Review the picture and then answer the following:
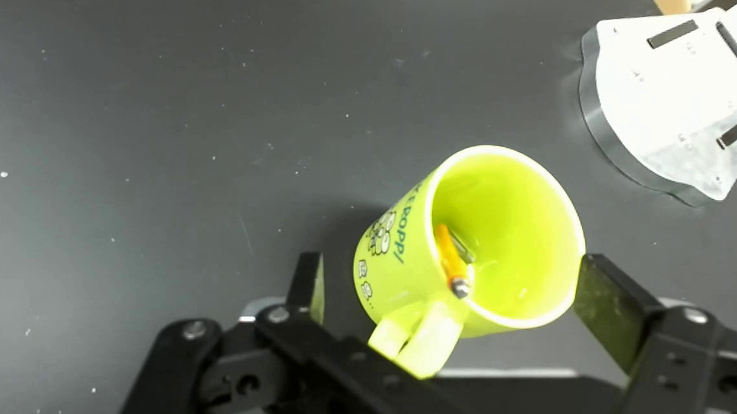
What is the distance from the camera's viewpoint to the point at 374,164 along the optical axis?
1.021 ft

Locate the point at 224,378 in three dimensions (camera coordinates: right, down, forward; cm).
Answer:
(-3.4, 4.0, 10.9)

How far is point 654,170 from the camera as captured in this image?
0.387 metres

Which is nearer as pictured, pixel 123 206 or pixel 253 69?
pixel 123 206

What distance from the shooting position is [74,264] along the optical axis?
0.748 feet

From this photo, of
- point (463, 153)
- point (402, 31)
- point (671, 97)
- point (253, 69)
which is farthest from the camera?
point (671, 97)

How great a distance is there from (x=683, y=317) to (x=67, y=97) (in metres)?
0.289

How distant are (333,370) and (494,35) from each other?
375 millimetres

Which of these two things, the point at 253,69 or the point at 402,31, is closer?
the point at 253,69

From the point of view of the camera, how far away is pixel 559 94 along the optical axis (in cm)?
40.4

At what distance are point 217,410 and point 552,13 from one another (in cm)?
45.0

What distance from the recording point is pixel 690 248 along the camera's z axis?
39.7 cm

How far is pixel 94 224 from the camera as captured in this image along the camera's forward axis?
0.237 meters

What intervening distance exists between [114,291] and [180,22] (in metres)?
0.170

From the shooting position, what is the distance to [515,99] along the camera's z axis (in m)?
0.383

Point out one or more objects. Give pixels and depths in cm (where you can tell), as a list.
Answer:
- handle [437,341]: 19.5 cm
- orange stick [450,254]

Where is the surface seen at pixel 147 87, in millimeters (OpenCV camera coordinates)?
(-128, -69, 273)

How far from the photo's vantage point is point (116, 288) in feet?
0.757
